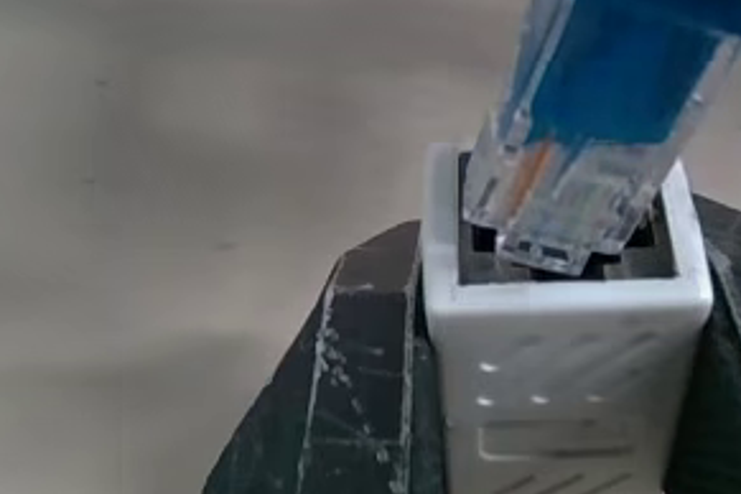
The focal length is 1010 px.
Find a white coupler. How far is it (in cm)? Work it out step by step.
Position in the image: (564, 401)
Edges: (431, 339), (698, 339)
Size in the image = 698 − 431 = 267 px
Physical size ≈ 2.0 cm
Distance from the camera = focal length × physical size / size in the image = 1010 × 2.0 / 267 = 7.6 cm
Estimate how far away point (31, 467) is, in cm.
10.0
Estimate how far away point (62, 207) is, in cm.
12.5
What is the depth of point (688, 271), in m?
0.076
